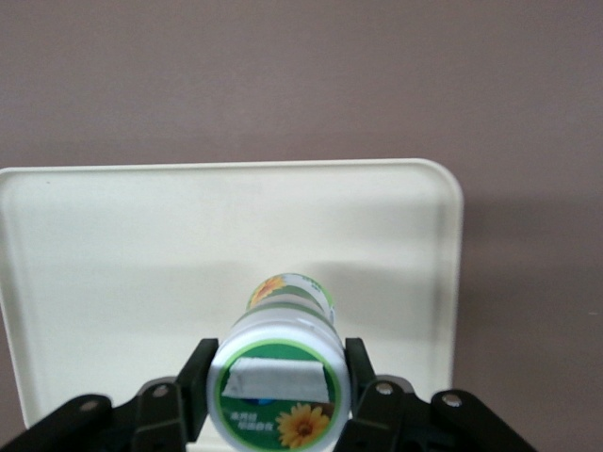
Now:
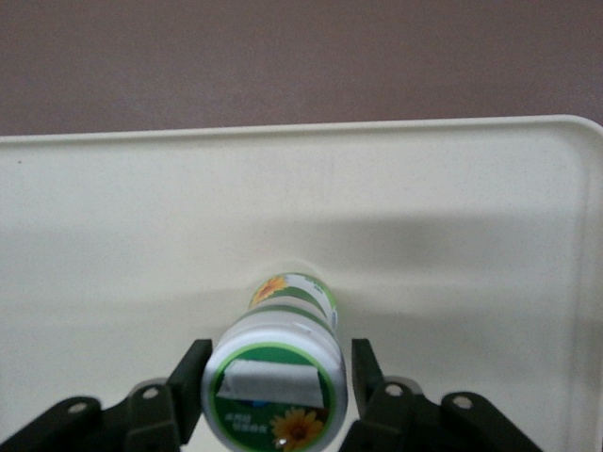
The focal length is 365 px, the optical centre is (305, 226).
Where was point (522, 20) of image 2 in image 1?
[395, 85]
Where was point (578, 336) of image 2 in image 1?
[441, 315]
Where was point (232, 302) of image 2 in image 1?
[194, 283]
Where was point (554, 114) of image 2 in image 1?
[421, 153]
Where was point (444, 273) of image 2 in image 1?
[342, 267]
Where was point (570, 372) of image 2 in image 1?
[435, 340]
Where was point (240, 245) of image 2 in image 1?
[199, 243]
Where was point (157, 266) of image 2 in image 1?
[142, 257]
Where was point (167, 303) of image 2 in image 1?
[149, 283]
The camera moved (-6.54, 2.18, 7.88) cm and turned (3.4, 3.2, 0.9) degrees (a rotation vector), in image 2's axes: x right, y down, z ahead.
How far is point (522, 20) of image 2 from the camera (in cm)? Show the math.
In image 1: (395, 85)
Lens distortion: small
Corrected for the turn = (395, 85) rotated by (-3.4, -3.2, -0.9) degrees = (370, 110)
Parallax in x = 370 - 522 = -152 px
Pixels from centre = 370 - 305 = 65 px
Depth = (focal length × move right - pixels from centre × move ahead) / parallax = (365 × (-6.54) - 65 × 7.88) / (-152) = (-2387.1 - 512.2) / (-152) = -2899.3 / (-152) = 19.1 cm
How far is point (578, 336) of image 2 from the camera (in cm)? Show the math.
In image 1: (441, 315)
Lens distortion: small
Corrected for the turn = (441, 315) rotated by (-3.4, -3.2, -0.9) degrees = (422, 334)
Parallax in x = 422 - 578 = -156 px
Pixels from centre = 422 - 305 = 117 px
Depth = (focal length × move right - pixels from centre × move ahead) / parallax = (365 × (-6.54) - 117 × 7.88) / (-156) = (-2387.1 - 921.96) / (-156) = -3309.06 / (-156) = 21.2 cm
